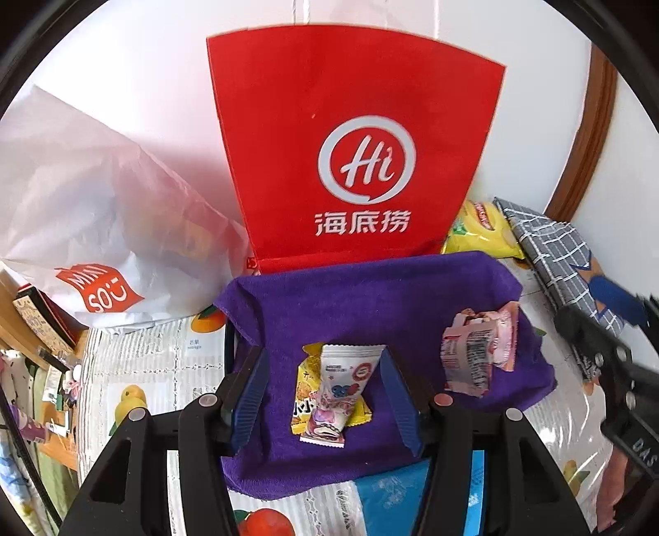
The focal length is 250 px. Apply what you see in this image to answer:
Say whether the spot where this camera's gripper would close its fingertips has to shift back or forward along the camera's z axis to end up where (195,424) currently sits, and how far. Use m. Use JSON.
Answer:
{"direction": "back", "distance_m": 0.068}

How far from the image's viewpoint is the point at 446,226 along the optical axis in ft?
0.84

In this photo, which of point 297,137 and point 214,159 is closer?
point 297,137

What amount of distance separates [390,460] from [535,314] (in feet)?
0.97

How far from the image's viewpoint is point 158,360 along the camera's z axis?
23.9 cm

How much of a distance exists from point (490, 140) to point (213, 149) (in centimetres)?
41.9

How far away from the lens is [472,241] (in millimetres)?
306

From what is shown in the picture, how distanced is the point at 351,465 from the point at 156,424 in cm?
16.1

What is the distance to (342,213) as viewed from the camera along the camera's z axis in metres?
0.23

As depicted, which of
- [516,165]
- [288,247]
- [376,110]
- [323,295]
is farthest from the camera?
[516,165]

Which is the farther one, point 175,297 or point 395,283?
point 395,283

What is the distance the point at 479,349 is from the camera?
183mm

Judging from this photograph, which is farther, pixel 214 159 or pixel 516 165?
pixel 516 165

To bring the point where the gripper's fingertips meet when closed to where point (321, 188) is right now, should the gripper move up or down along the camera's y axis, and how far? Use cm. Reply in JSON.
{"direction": "up", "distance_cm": 11.9}

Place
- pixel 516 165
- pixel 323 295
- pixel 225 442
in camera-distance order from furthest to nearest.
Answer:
1. pixel 516 165
2. pixel 323 295
3. pixel 225 442

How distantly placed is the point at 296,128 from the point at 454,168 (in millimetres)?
147

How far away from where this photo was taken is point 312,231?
244 millimetres

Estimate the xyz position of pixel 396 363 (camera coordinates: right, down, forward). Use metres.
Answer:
(0.030, 0.032, 0.100)

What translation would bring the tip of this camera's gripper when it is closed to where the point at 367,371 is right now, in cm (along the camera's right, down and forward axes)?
(2.6, 1.7, 1.8)

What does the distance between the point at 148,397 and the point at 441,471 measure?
290 millimetres

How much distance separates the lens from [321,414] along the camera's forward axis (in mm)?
163

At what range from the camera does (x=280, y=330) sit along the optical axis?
0.869 ft

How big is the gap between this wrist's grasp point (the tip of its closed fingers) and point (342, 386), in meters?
0.03

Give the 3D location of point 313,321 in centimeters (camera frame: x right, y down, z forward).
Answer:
(-1.2, 3.7, 27.2)

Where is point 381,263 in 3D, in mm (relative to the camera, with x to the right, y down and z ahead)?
(63, -26, 281)

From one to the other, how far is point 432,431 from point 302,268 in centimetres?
23.1

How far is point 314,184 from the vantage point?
20.1cm
